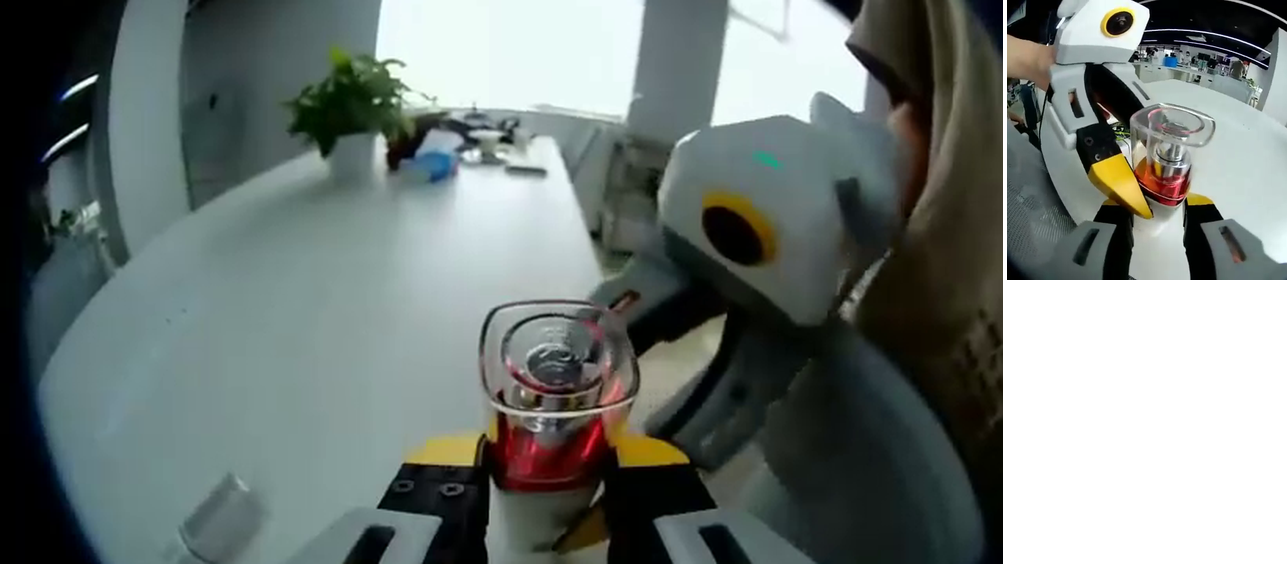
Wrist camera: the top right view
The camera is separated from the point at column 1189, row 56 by 166.4 in.
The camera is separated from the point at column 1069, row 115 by 2.6 in.
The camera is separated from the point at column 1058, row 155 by 9.9 in.
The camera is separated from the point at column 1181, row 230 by 5.6 in.
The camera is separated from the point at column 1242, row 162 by 9.8 in.
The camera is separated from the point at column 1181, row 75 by 103.2 in.
